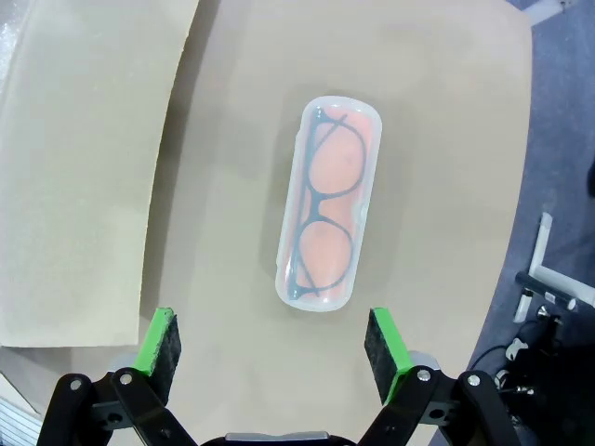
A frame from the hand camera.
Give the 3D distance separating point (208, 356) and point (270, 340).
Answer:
around 5.9 centimeters
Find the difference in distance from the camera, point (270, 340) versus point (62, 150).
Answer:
around 9.8 centimeters
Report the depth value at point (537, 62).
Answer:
around 102.7 centimeters
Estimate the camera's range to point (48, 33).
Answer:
around 15.2 centimeters
